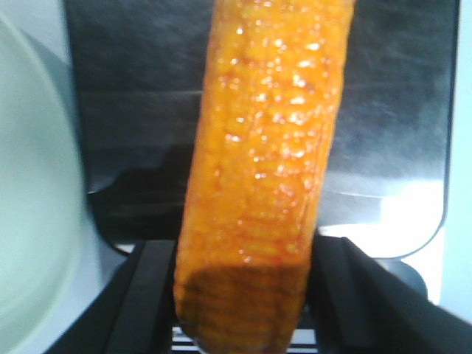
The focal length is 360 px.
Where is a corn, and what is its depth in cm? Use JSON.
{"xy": [273, 85], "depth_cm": 9.1}
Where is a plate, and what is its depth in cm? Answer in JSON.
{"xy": [41, 188], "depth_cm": 18.1}
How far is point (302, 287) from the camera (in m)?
0.099
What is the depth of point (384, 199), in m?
0.141
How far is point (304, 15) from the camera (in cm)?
9.1
